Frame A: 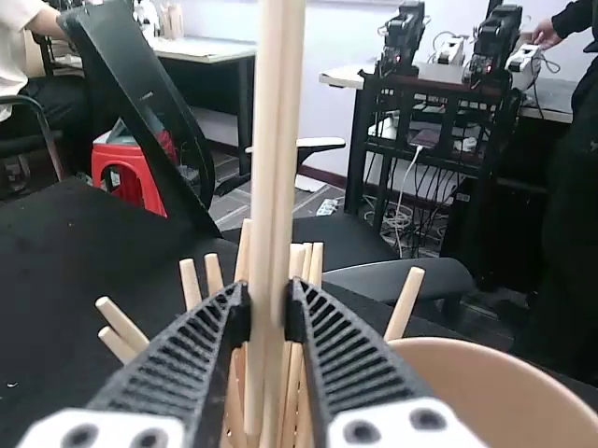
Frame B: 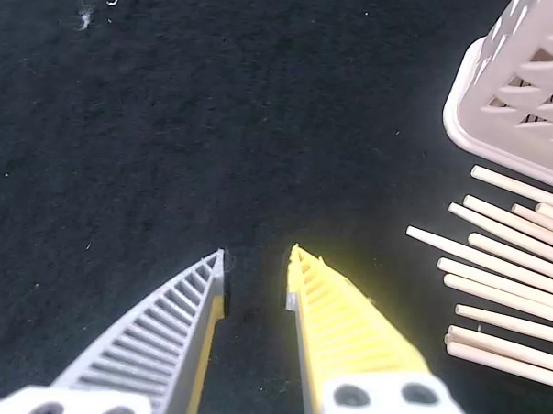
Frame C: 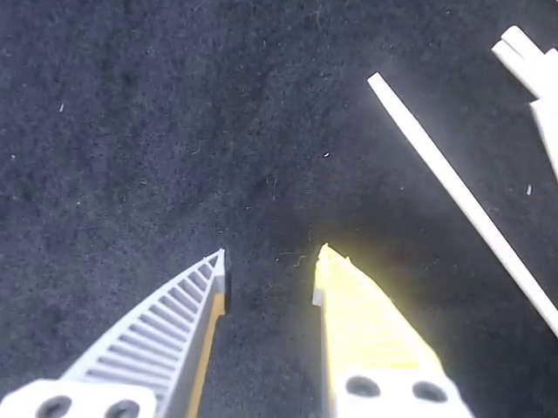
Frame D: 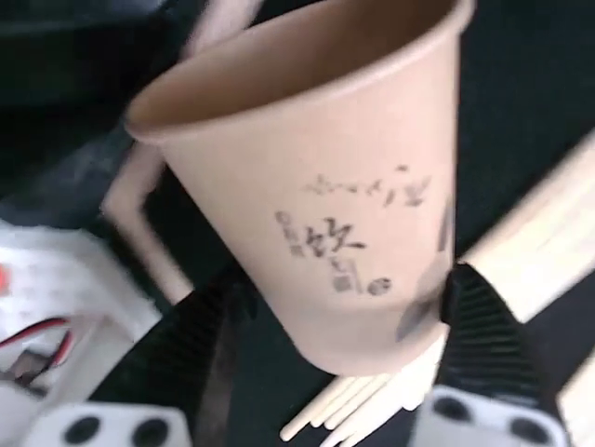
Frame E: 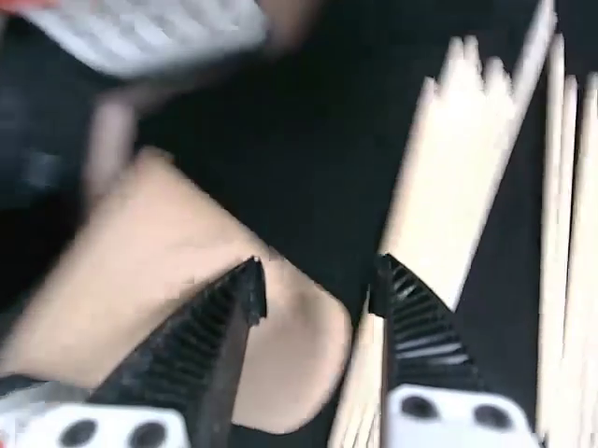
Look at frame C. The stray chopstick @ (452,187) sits 151 mm from the camera.
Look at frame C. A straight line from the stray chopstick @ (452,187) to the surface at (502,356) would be 71 mm long.
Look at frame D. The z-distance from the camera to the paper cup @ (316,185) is 82 mm.
